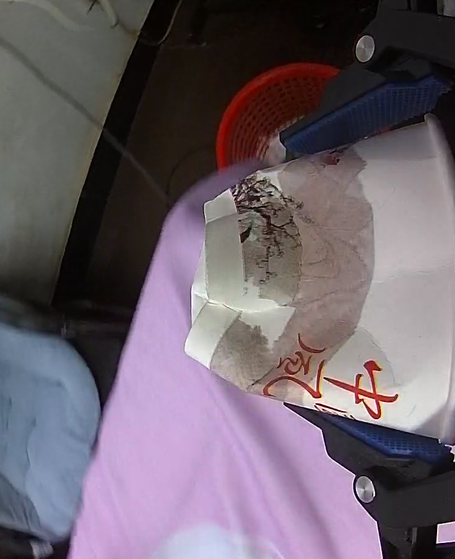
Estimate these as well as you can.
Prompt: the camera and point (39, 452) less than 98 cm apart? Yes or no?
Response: Yes.

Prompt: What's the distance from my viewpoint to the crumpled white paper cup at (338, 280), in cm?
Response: The estimated depth of the crumpled white paper cup at (338, 280) from the camera is 9.6 cm.

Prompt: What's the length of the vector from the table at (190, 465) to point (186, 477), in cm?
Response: The table at (190, 465) and point (186, 477) are 1.0 cm apart.

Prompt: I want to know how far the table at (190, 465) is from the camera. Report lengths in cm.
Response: The table at (190, 465) appears at a camera distance of 22.2 cm.

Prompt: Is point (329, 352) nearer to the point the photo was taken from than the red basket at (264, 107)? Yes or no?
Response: Yes.

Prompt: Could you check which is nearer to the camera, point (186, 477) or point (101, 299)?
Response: In the comparison between point (186, 477) and point (101, 299), the closer to the camera is point (186, 477).

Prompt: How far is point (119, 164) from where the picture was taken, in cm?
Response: Relative to the camera, point (119, 164) sits at a depth of 120.4 cm.

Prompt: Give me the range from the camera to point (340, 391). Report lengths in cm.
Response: From the viewpoint of this photo, point (340, 391) is 8.9 cm away.

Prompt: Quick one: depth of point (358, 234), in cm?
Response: Point (358, 234) has a depth from the camera of 9.4 cm.

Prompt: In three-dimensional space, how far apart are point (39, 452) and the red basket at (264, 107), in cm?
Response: Measured in 3D, the distance from point (39, 452) to the red basket at (264, 107) is 74.5 cm.

